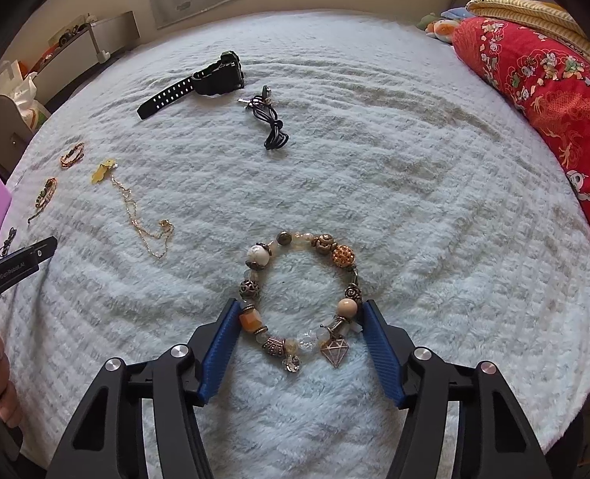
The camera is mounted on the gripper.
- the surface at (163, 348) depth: 0.10 metres
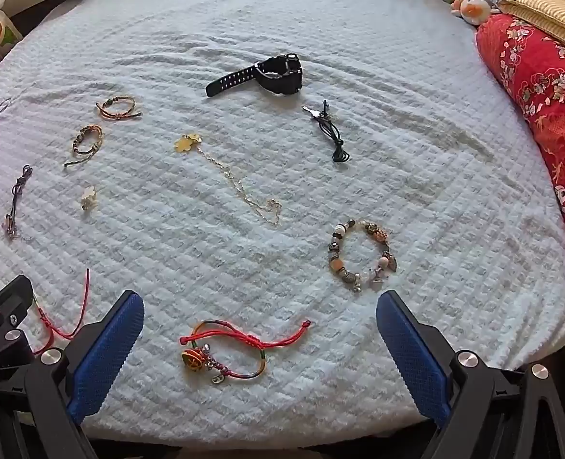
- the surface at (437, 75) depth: 0.47 metres
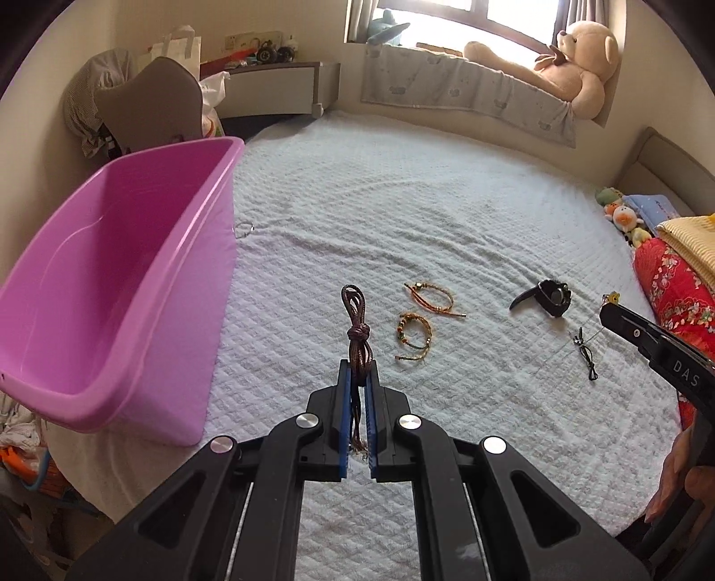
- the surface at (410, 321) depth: 0.36 metres
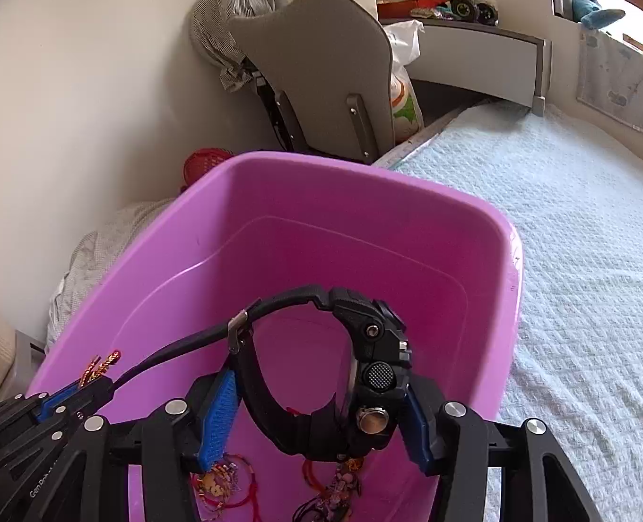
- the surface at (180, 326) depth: 0.25 metres
